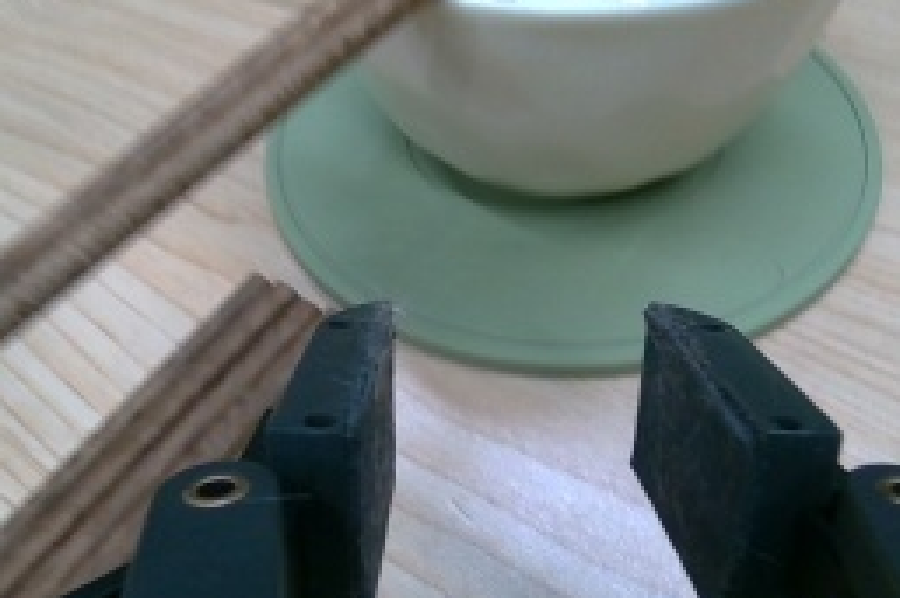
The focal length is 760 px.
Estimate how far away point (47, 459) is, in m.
0.159
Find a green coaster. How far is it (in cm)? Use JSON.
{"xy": [516, 278], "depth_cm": 17.5}
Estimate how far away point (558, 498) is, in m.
0.147
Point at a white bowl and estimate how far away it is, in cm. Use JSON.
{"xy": [579, 85], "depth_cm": 13.4}
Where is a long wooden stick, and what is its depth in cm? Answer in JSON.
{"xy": [313, 47], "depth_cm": 11.2}
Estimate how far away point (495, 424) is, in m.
0.157
